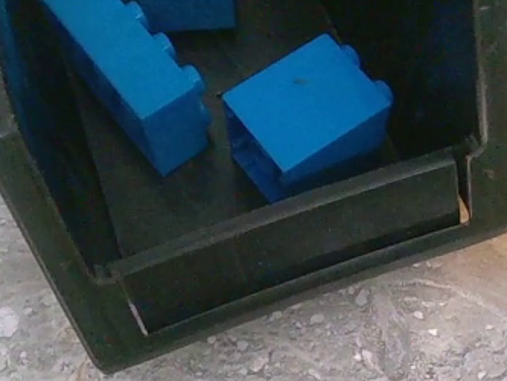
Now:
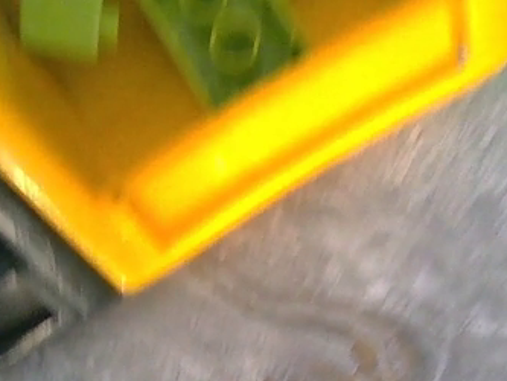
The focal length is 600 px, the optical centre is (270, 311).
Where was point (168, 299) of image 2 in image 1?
[503, 271]
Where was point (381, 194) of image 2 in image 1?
out of view
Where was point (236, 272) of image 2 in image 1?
out of view
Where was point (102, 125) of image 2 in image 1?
hidden
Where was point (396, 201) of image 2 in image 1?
out of view
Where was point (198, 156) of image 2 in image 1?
out of view
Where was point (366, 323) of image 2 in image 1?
out of view
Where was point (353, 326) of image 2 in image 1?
out of view
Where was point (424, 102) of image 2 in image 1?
out of view
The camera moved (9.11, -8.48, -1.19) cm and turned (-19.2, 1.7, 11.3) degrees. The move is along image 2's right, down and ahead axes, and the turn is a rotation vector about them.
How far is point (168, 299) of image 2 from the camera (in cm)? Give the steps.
In image 1: (503, 271)
Lens distortion: small
Without the rotation = (503, 271) rotated by (19.2, -1.7, -11.3) degrees = (470, 10)
Parallax in x = 470 - 168 = 302 px
Pixels from centre = 470 - 270 = 200 px
Depth = (focal length · move right - pixels from centre · move ahead) / parallax = (600 · 9.11 - 200 · (-1.19)) / 302 = (5466 - (-238)) / 302 = 5704 / 302 = 18.9 cm
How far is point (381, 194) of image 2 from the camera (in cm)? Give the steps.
In image 1: out of view, so can't triangulate
Depth by eye ≈ 18.5 cm
